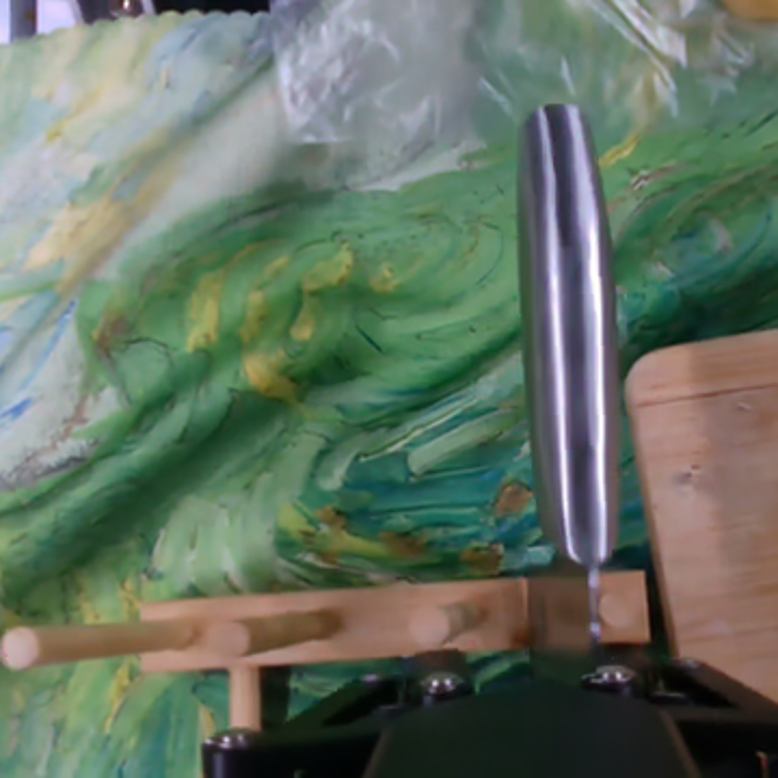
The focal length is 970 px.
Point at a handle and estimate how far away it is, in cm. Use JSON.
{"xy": [562, 219], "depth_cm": 24.8}
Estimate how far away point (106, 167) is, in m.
0.346
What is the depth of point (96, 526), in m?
0.319
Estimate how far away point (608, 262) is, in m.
0.249
